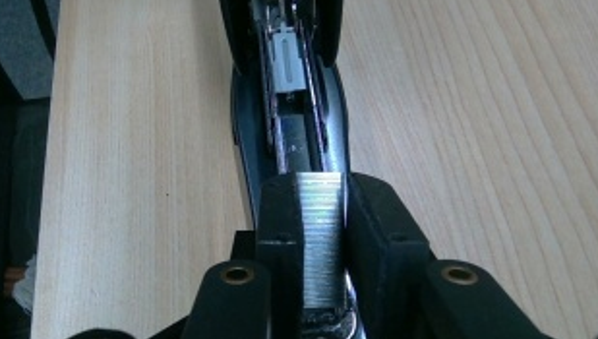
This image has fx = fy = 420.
[request] Camera-wise, the surface at 320,328 or the surface at 358,293, which is closer?
Options: the surface at 358,293 | the surface at 320,328
[reply] the surface at 358,293
[request] From the camera's point of view, how much farther is the surface at 31,138 than the open staple channel seen at 297,115?
Options: 126 millimetres | 556 millimetres | 265 millimetres
[reply] 126 millimetres
[request] What's the depth of the surface at 498,70 in this frame?
Options: 217 millimetres | 323 millimetres
[reply] 217 millimetres
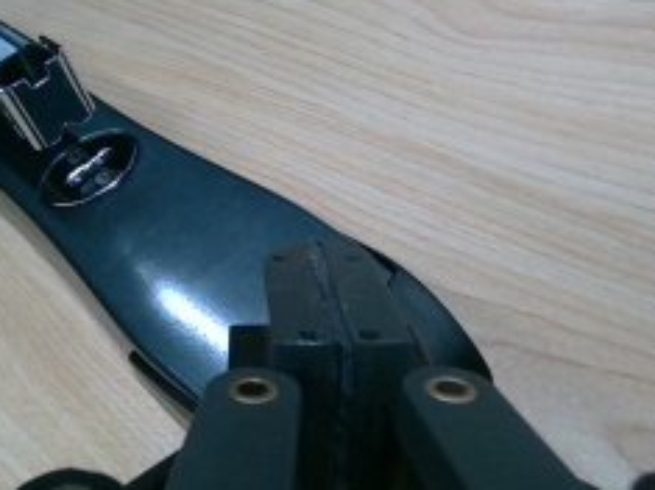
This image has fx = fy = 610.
[request] Camera-wise, the oval metal anvil seen at 90,174 or the surface at 436,407, which is closer?
Options: the surface at 436,407 | the oval metal anvil seen at 90,174
[reply] the surface at 436,407
[request] From the camera's point of view, how much farther is the surface at 333,132 than the surface at 307,371?
Options: 184 millimetres | 357 millimetres | 95 millimetres
[reply] 95 millimetres
[request] What's the depth of the surface at 578,449 in this frame?
Options: 207 millimetres | 110 millimetres
[reply] 110 millimetres
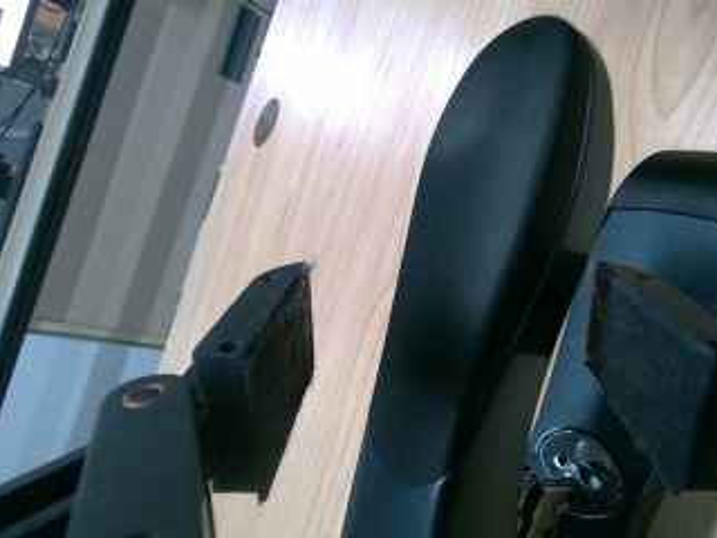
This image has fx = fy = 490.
[request] Camera-wise, the surface at 330,209 or the stapler seen at 487,256, which is closer?
Options: the stapler seen at 487,256 | the surface at 330,209
[reply] the stapler seen at 487,256
[request] What's the depth of the surface at 276,366 in this frame?
Options: 55 millimetres | 128 millimetres | 84 millimetres
[reply] 84 millimetres
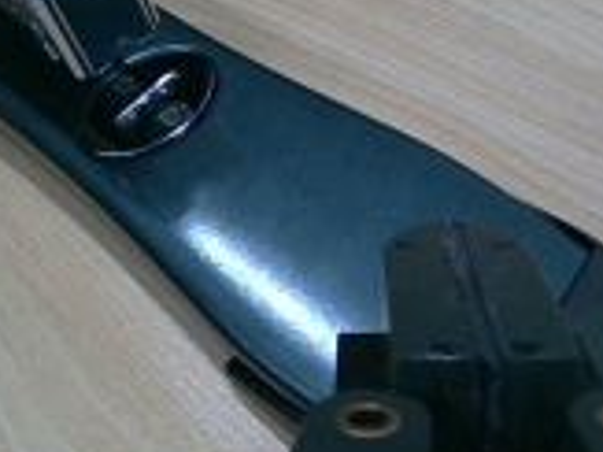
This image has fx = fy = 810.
[request] What's the depth of the round metal anvil seen at 149,105 in this frame?
Options: 153 millimetres | 303 millimetres
[reply] 153 millimetres
